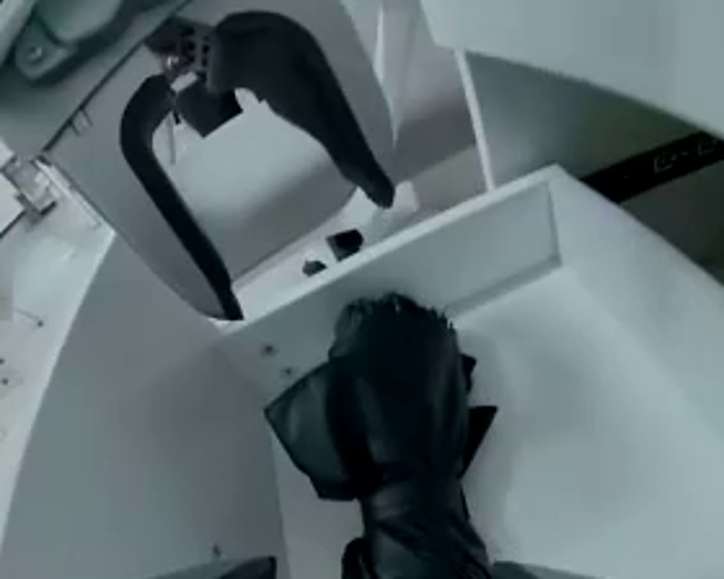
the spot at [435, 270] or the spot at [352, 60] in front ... the spot at [352, 60]
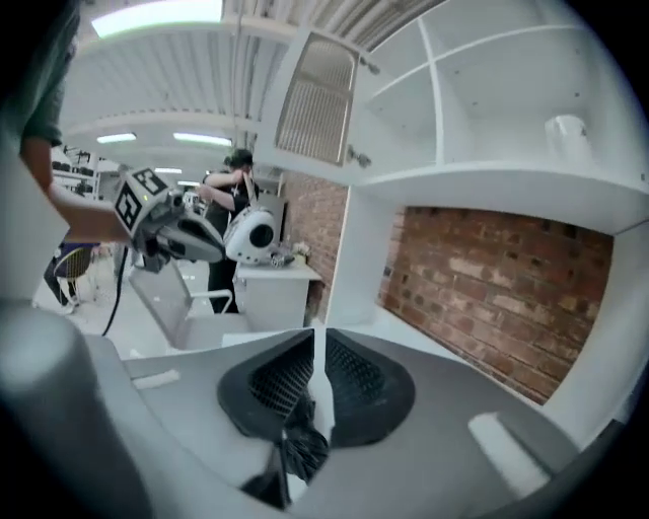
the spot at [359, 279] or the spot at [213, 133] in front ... the spot at [359, 279]
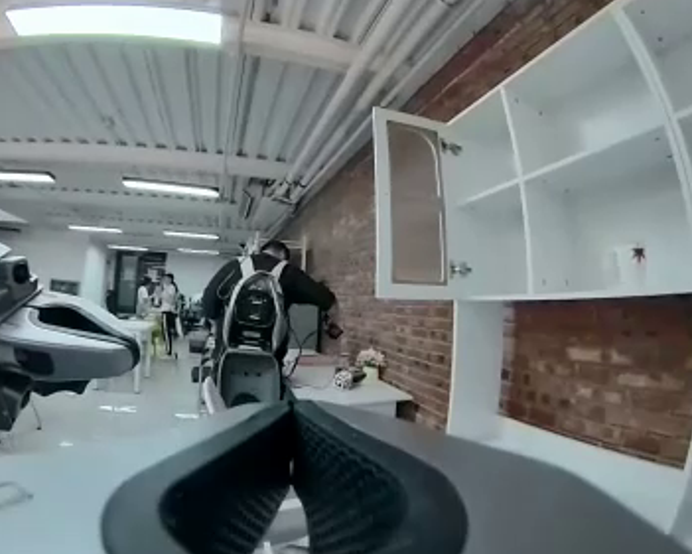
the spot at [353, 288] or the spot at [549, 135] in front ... the spot at [549, 135]
